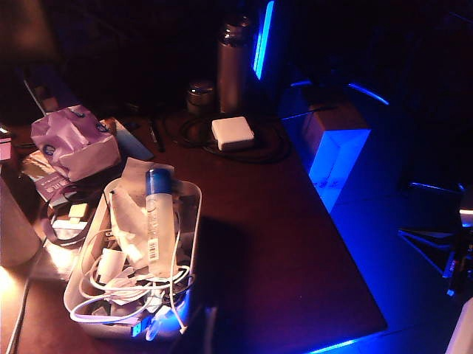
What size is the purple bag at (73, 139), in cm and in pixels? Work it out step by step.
True span: about 13.2 cm
Edge pixels: (59, 111), (91, 174)
Span in the image = sqrt((91 - 59)^2 + (174 - 111)^2) = 71 px
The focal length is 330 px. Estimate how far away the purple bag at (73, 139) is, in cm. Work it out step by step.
Depth = focal length * true span / span in the image = 330 * 13.2 / 71 = 61.4 cm
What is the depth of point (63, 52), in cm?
68.9
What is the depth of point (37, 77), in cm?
68.9
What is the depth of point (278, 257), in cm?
56.6
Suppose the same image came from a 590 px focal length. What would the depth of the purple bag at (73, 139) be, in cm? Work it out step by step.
Depth = focal length * true span / span in the image = 590 * 13.2 / 71 = 109.7 cm
